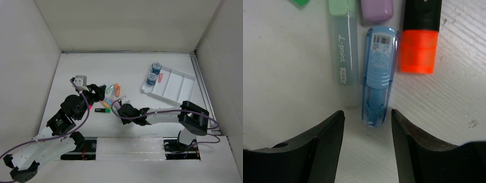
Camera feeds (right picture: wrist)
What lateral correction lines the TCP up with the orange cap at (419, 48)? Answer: Right: 4.0 centimeters.
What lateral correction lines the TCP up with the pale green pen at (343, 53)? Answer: Left: 1.9 centimeters.
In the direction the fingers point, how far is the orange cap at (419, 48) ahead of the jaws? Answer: 2.4 centimeters.
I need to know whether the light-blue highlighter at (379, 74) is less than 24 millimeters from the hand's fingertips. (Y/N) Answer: N.
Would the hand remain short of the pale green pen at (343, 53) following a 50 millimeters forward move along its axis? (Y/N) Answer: N.
